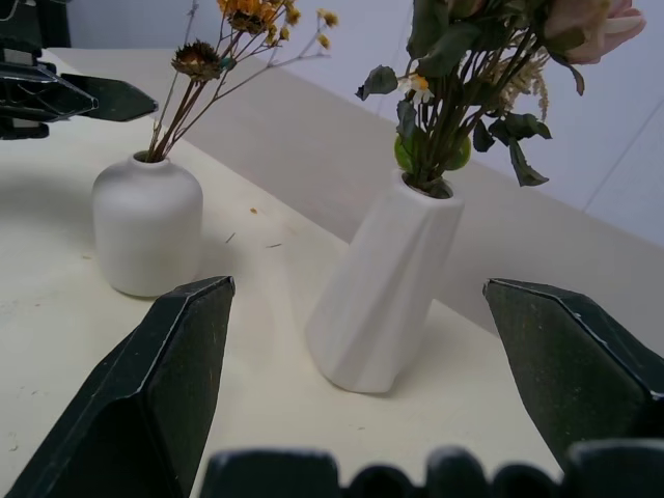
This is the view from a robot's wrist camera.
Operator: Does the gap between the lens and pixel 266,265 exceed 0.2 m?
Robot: Yes.
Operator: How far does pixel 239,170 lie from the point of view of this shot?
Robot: That's 49.7 cm.
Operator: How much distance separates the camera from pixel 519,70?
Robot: That's 20.1 cm.
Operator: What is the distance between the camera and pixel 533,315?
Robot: It's about 8.3 cm away.
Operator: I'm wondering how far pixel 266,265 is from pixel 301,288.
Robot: About 4.1 cm, straight-line.
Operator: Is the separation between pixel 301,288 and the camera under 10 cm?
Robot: No.
